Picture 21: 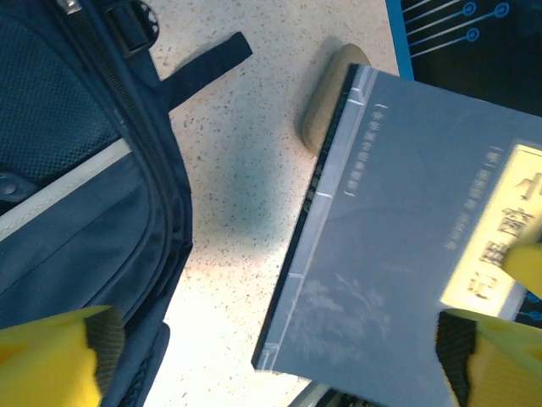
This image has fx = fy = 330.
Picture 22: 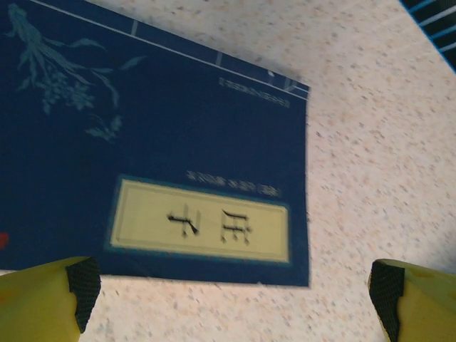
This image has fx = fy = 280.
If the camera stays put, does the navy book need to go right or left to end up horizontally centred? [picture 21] Left
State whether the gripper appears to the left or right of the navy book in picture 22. Right
